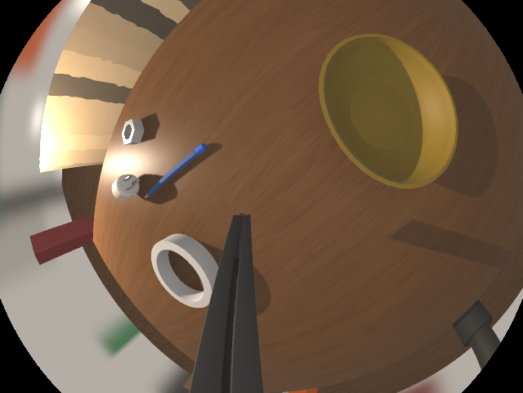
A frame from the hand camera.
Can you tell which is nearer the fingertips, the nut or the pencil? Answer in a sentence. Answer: The pencil is the nearer one.
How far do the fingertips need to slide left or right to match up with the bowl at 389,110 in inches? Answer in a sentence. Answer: It's 4.7 inches right.
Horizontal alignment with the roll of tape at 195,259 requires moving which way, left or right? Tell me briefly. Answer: Left, no doubt.
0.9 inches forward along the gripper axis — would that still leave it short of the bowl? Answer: yes
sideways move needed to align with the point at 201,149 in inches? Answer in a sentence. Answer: My estimate is 1.7 inches left.
